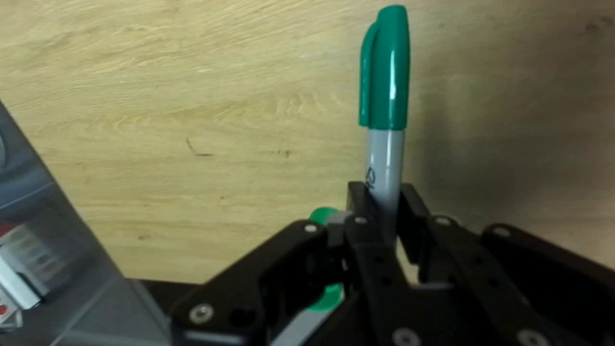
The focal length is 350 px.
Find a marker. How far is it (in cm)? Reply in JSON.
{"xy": [385, 49], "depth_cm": 14.1}
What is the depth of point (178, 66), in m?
0.398
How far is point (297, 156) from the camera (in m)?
0.423
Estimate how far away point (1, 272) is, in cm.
81.7
